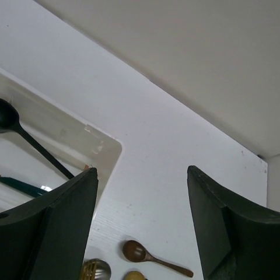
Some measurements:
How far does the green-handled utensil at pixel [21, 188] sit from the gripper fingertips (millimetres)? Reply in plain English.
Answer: Straight-line range from the fingertips to the green-handled utensil at pixel [21, 188]: 263 mm.
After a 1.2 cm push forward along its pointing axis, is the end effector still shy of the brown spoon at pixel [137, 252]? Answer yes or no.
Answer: yes
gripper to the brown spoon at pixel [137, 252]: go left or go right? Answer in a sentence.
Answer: To grasp the brown spoon at pixel [137, 252], the jaws have to slide left.
